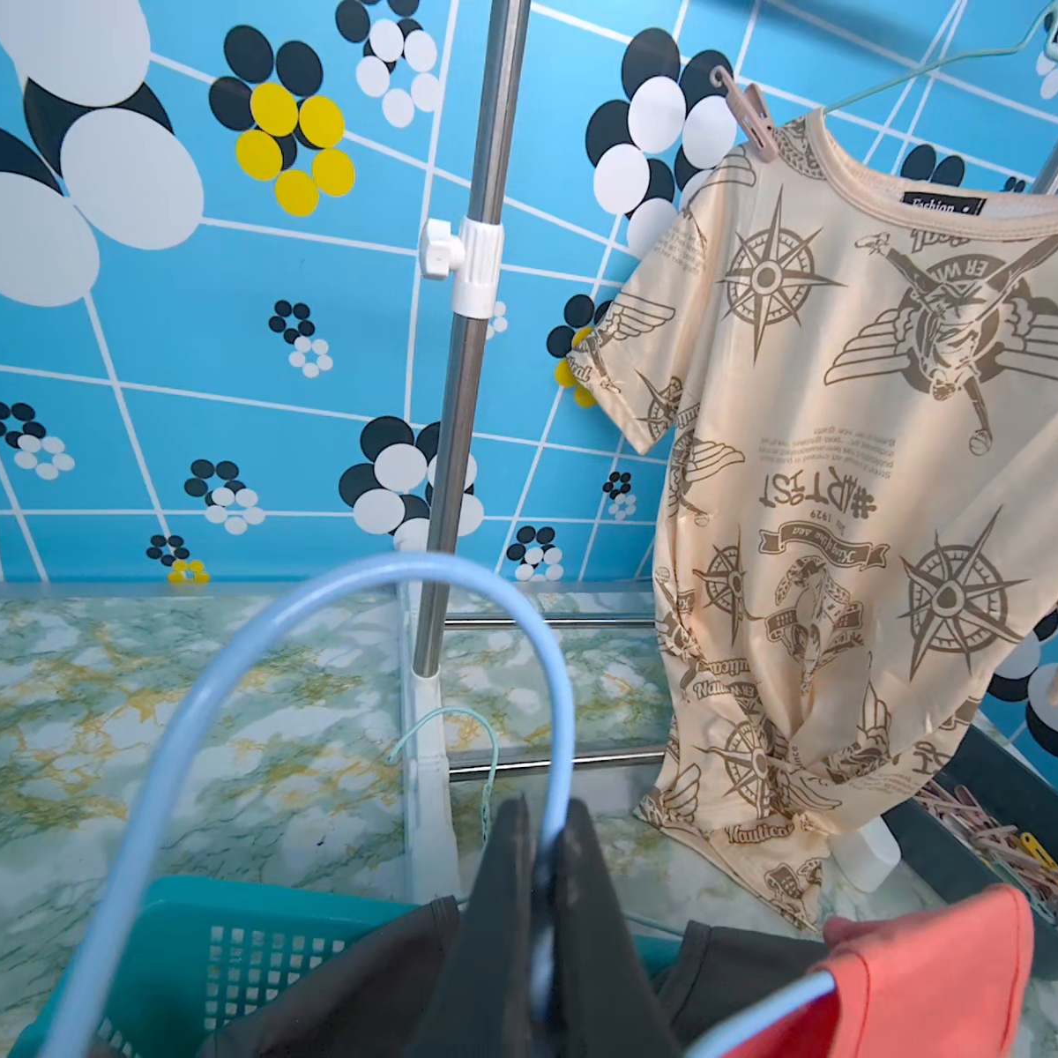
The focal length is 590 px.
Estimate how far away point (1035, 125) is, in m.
0.632
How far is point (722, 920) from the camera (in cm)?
47.4
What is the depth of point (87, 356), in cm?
50.7
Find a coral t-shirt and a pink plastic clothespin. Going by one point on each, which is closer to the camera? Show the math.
Coral t-shirt: pixel (993, 406), depth ≈ 39.4 cm
Pink plastic clothespin: pixel (746, 104), depth ≈ 45.9 cm
Compare the depths: 39.4 < 45.9
Answer: coral t-shirt
